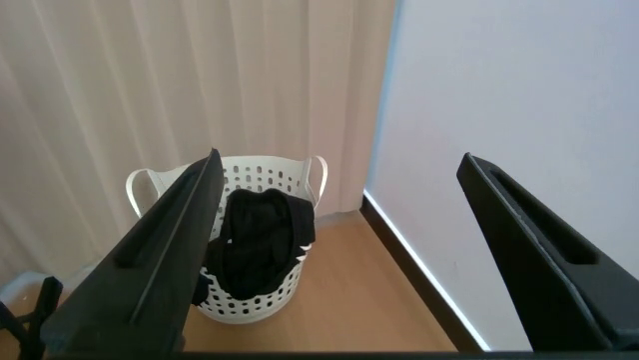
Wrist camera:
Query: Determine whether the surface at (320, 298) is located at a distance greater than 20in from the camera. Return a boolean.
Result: True
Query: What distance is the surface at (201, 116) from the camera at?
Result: 84.7cm
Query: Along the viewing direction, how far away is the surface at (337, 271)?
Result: 103.3cm
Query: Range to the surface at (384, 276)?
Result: 102.9cm
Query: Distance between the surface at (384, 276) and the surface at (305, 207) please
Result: 48.8cm
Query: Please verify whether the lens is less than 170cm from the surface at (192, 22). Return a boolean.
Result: True
